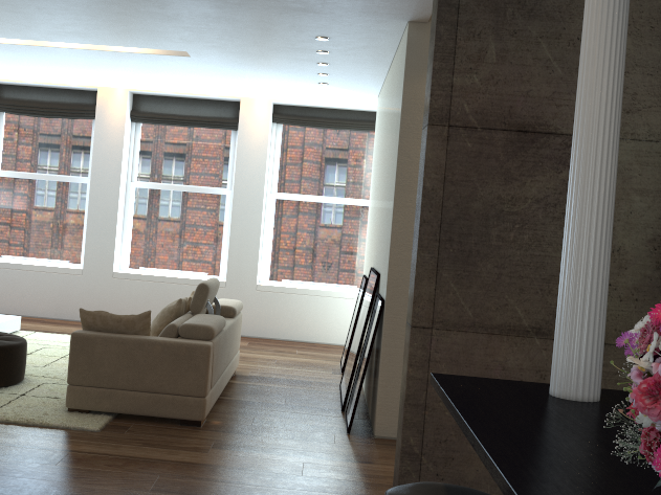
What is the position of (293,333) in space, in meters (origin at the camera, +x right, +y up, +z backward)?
(-0.47, -1.08, -11.72)

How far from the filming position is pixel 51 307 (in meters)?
11.7

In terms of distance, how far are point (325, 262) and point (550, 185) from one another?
7495 mm

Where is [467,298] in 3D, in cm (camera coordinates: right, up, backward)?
(67, -25, -466)

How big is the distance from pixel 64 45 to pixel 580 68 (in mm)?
6509

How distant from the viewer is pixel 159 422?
21.5 ft

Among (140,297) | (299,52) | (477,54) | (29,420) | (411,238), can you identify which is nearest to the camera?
(477,54)

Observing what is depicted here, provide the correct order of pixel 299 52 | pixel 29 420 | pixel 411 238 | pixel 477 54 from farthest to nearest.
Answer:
pixel 299 52
pixel 411 238
pixel 29 420
pixel 477 54

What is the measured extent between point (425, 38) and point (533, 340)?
2816 mm

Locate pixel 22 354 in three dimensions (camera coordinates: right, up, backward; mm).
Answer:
(-2457, -854, -7292)

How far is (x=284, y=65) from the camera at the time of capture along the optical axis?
8911 mm

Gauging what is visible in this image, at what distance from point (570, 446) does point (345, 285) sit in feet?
30.9

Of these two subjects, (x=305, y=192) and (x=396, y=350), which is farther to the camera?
(x=305, y=192)

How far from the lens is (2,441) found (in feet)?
18.5

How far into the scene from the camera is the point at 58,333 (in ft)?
34.5

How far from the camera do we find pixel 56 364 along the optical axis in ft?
27.4

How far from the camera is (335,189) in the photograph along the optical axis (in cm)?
1205

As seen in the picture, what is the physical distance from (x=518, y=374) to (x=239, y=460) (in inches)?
76.6

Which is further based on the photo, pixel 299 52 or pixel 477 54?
pixel 299 52

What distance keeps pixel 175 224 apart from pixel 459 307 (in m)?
7.85

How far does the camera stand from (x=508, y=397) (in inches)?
132

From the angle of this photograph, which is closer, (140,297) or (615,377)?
(615,377)

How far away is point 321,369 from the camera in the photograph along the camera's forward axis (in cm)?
962
